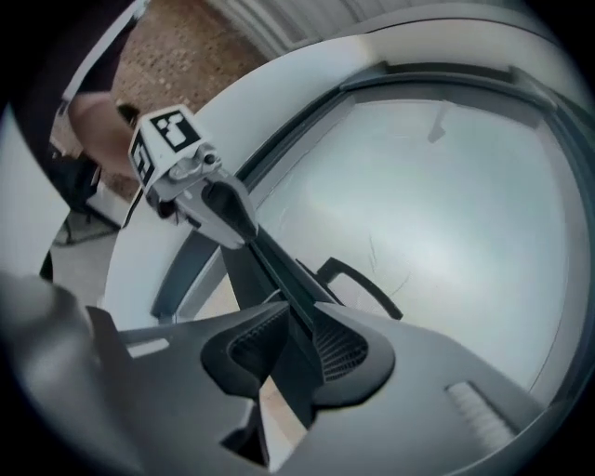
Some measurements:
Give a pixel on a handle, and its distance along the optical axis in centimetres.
<358, 278>, 18.6 cm
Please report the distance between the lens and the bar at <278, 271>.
around 19.8 cm
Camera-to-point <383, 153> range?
around 28.3 cm
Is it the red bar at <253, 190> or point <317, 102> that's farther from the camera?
red bar not found
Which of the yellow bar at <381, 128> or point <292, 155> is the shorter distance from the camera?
yellow bar not visible
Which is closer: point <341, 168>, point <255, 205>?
point <341, 168>
